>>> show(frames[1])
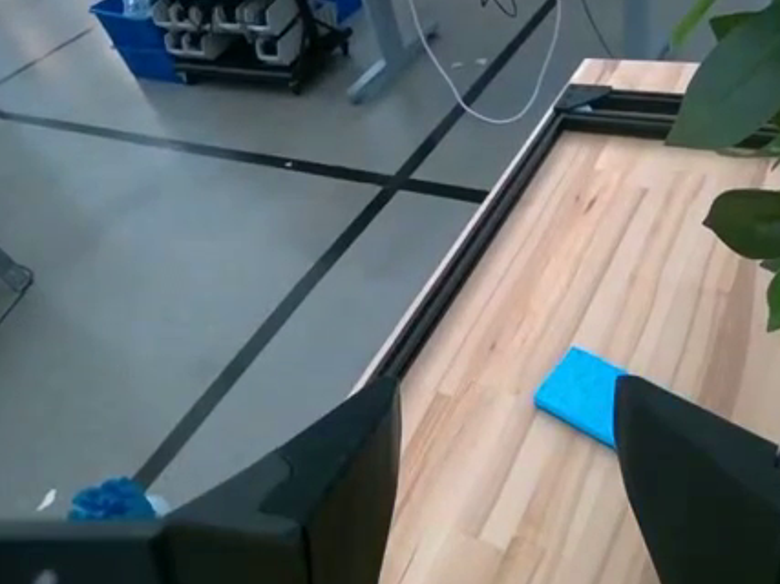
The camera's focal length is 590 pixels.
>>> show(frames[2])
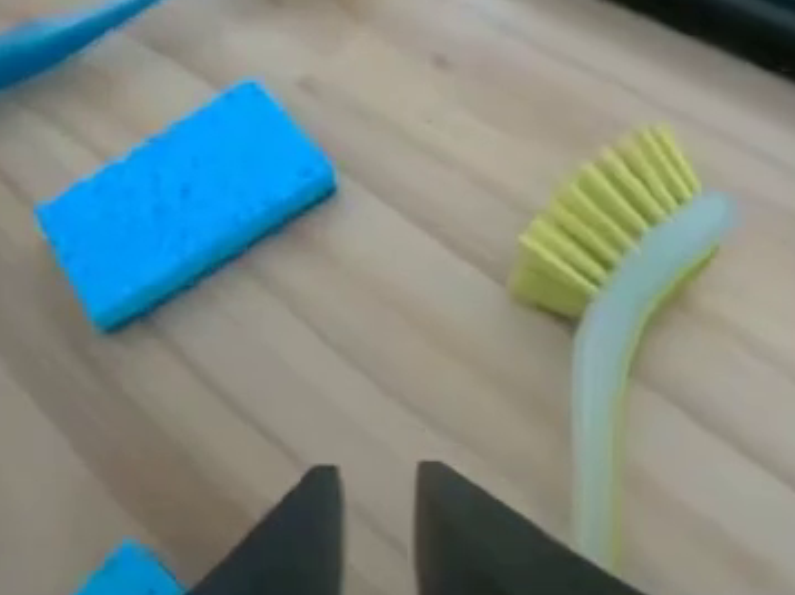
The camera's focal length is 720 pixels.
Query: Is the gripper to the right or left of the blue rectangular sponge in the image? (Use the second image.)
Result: right
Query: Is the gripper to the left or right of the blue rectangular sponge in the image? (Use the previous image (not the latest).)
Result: left
